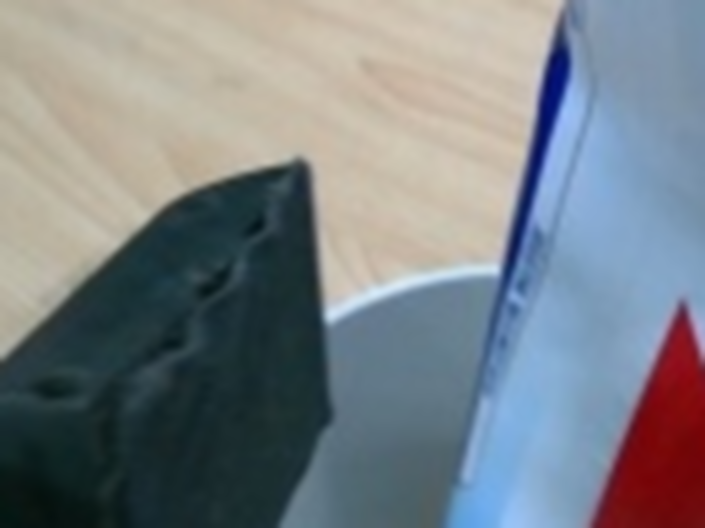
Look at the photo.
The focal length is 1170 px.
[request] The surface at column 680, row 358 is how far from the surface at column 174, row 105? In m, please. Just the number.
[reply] 0.260
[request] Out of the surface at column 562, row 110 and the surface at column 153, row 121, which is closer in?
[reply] surface at column 562, row 110
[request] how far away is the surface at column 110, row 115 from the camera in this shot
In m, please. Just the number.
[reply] 0.355
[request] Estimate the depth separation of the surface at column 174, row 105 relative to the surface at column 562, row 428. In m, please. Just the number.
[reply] 0.226
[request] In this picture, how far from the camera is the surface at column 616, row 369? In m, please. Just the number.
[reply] 0.119
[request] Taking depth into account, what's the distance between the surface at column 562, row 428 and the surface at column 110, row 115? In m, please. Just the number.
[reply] 0.252
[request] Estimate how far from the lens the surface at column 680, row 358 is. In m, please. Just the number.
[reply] 0.112
